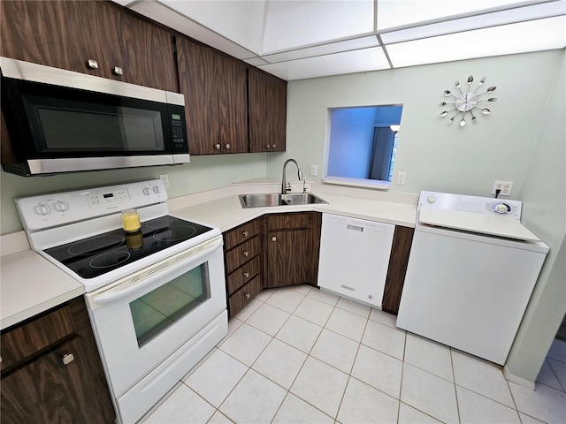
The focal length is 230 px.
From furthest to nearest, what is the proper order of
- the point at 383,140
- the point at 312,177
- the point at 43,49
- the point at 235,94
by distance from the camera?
the point at 383,140 → the point at 312,177 → the point at 235,94 → the point at 43,49

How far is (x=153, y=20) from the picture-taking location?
1.29 meters

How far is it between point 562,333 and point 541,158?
139 centimetres

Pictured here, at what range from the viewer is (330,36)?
1.46 meters

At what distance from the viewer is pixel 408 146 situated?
2066 mm

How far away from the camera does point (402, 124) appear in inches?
81.1

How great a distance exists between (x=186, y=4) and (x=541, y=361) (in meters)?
2.79

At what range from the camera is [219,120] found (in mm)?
1787

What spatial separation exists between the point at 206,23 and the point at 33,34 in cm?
78

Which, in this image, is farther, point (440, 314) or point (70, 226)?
point (440, 314)

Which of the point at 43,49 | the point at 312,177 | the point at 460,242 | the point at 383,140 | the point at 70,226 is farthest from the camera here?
the point at 383,140

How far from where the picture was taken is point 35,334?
0.82 metres

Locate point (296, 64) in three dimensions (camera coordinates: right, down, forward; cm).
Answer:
(11, -123, 193)

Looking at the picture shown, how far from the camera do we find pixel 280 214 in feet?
6.64

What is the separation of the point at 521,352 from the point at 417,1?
2089 mm

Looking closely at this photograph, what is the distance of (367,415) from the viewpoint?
1.27 metres

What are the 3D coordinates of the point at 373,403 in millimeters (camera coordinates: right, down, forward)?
(519, 1096, 1335)

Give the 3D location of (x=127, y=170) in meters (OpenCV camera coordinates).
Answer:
(-1.03, -0.27, 1.55)

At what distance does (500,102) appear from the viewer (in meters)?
1.68

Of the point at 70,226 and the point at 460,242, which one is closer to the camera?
the point at 70,226

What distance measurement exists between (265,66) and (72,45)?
1.37 m

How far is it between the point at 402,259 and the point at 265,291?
4.18ft
